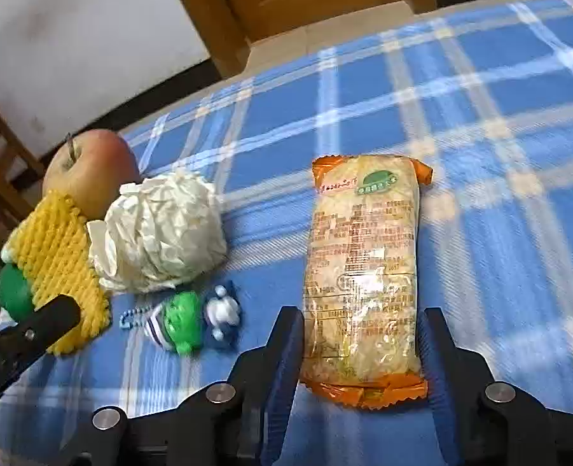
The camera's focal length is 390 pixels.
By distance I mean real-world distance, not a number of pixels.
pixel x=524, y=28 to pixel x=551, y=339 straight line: 21.1 centimetres
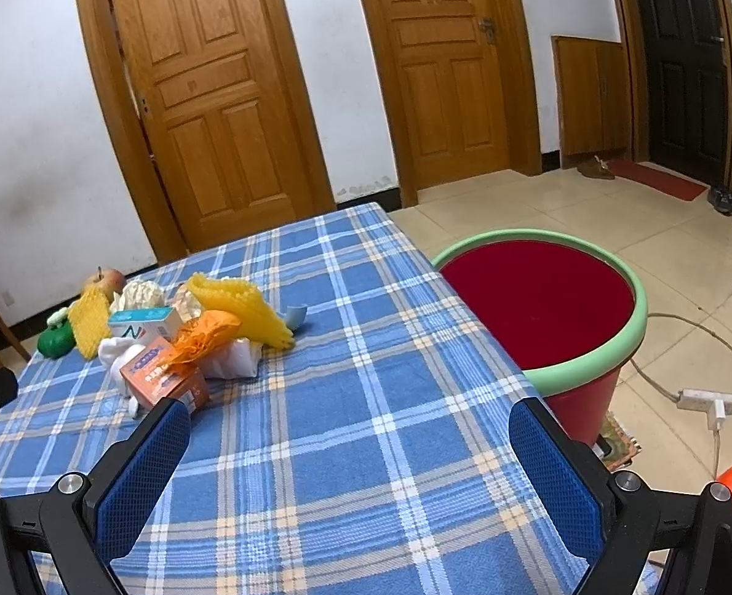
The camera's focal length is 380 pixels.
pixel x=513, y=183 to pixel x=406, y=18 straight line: 115.1 centimetres
